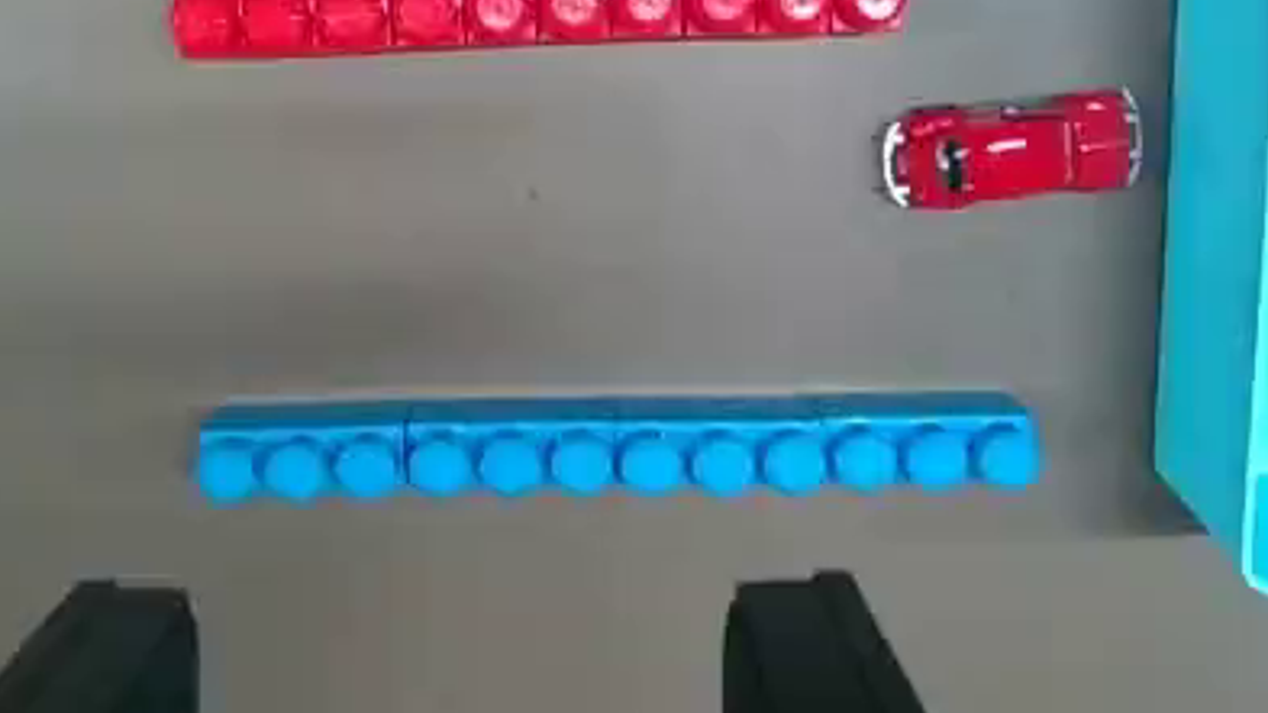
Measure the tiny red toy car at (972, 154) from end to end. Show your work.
Real span ≈ 11.1 cm
Edge pixels: (880, 164), (1140, 137)
Span in the image = √((1140 − 880)² + (164 − 137)²) = 261 px
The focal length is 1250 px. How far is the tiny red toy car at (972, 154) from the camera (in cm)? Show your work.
Depth = focal length × real span / span in the image = 1250 × 11.1 / 261 = 53.2 cm
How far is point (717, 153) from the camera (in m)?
0.575
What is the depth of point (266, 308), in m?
0.594
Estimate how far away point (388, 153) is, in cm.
57.9
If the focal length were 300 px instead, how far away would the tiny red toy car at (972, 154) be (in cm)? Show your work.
Depth = focal length × real span / span in the image = 300 × 11.1 / 261 = 12.8 cm
